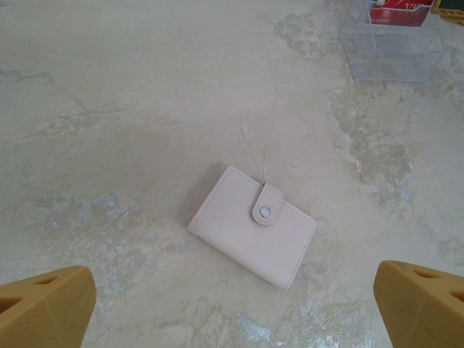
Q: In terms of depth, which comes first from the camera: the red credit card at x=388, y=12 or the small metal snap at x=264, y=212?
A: small metal snap
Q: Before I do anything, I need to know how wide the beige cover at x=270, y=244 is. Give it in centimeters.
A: 10.3
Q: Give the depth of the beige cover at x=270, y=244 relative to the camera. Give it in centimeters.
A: 25.6
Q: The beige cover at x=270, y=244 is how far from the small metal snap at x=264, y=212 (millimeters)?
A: 30
